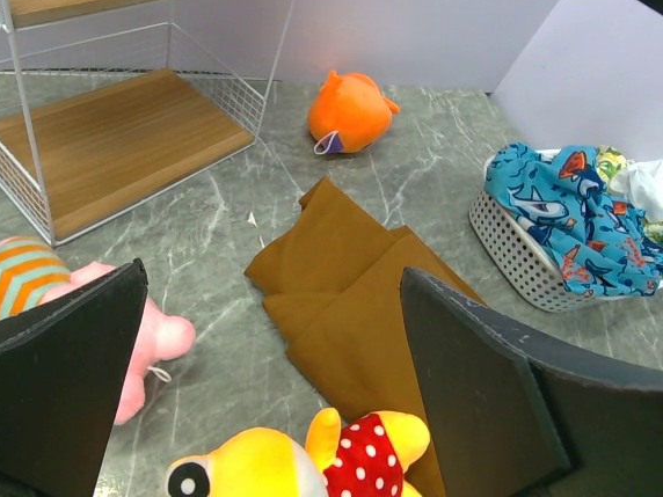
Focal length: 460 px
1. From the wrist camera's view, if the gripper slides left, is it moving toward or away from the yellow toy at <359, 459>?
away from
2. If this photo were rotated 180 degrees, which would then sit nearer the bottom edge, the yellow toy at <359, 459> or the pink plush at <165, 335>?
the pink plush
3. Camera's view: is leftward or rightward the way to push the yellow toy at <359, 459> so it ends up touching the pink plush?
leftward
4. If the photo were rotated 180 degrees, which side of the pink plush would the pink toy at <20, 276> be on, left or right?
right
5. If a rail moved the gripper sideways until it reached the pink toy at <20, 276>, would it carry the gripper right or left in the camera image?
left
